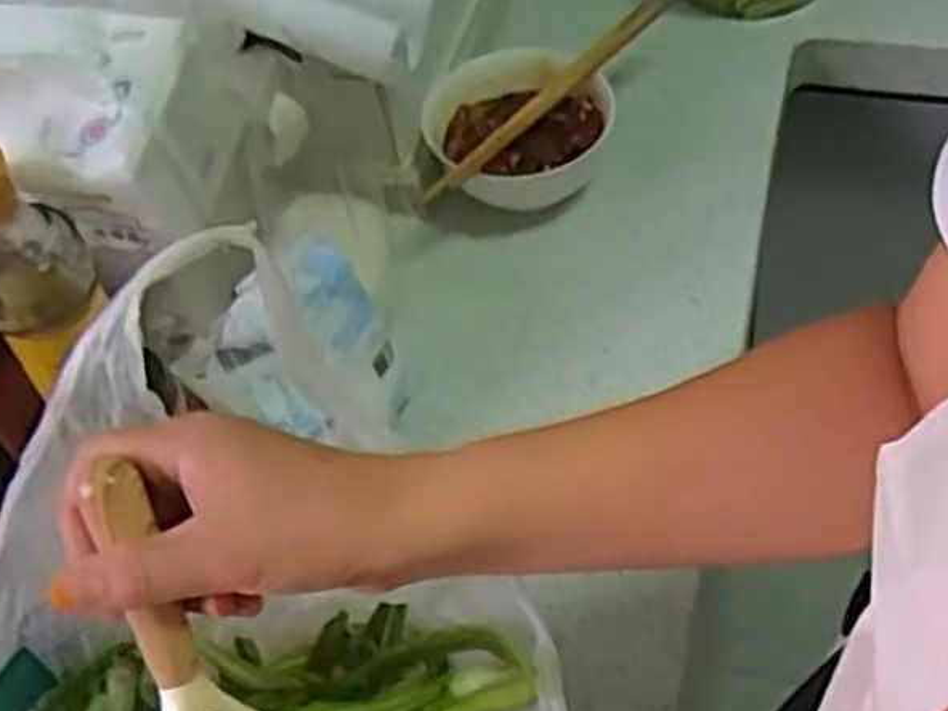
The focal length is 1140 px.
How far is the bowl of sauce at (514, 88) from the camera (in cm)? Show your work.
Edges: (420, 128), (613, 128)
Actual size ≈ 13.2 cm
Size in the image = 613 - 420 = 193 px
Depth = focal length * actual size / size in the image = 1140 * 13.2 / 193 = 78.0 cm
